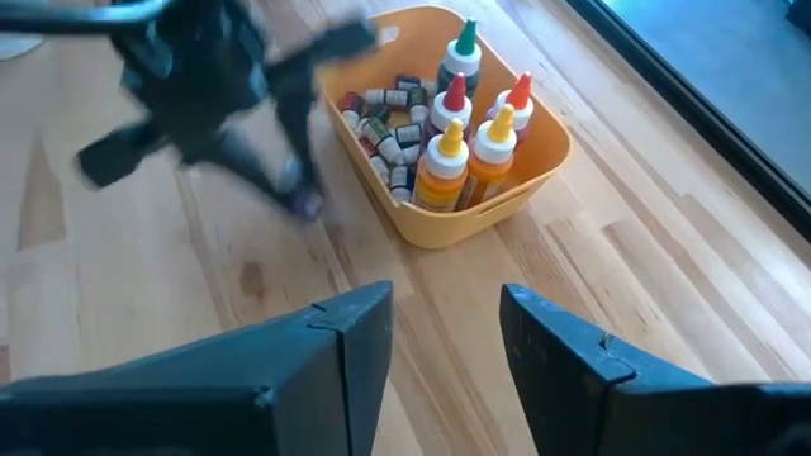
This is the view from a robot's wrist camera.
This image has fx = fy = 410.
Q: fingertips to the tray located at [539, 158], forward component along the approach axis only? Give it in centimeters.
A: Moving straight along its axis, the tool tip reaches the level of the tray located at [539, 158] after 23.8 centimeters.
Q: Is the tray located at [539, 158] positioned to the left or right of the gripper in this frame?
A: In this image, the tray located at [539, 158] sits on the gripper's right.
